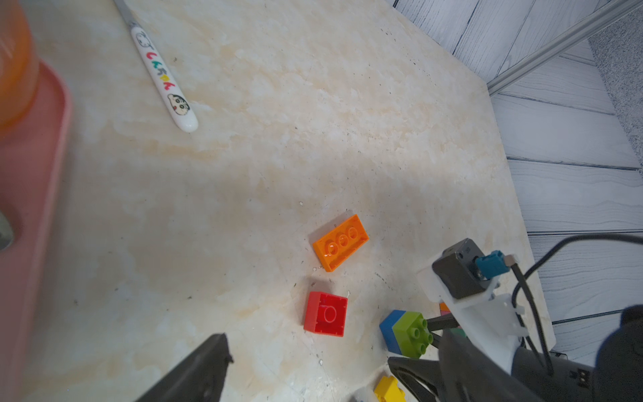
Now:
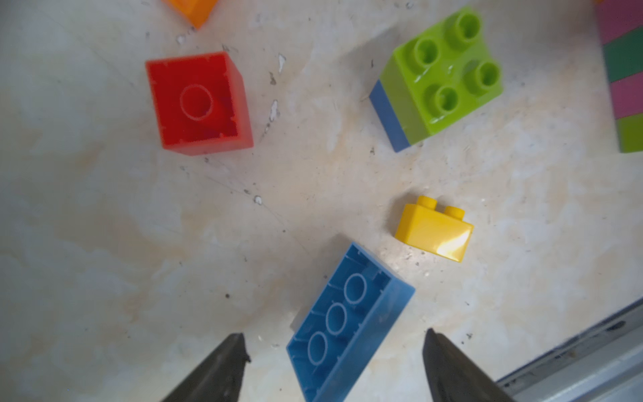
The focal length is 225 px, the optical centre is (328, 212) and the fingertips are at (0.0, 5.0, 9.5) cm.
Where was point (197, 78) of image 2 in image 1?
[333, 304]
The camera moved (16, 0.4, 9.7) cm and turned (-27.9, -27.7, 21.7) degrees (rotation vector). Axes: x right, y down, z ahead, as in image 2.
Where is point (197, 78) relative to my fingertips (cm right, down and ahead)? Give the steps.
Same point in image 1: (333, 304)
Lens distortion: small
Without the rotation = (333, 304) rotated by (27.9, 27.7, -21.7) degrees = (465, 164)
Shift in x = 465 - 197 = 268 px
Pixels from centre = 465 - 328 = 137 px
Depth = (focal length · move right - pixels from centre · move ahead) / shift = (225 · 16 - 137 · 9.7) / 268 = (3600 - 1328.9) / 268 = 2271.1 / 268 = 8.5 cm
Right of the camera ≈ -5.0 cm
Down from the camera ≈ -4.8 cm
Offset = (right, down, depth) - fingertips = (-5.0, -4.8, 8.5) - (0.0, 5.0, 9.5) = (-5.0, -9.8, -1.0) cm
If I closed now, would that point be between the fingertips? no
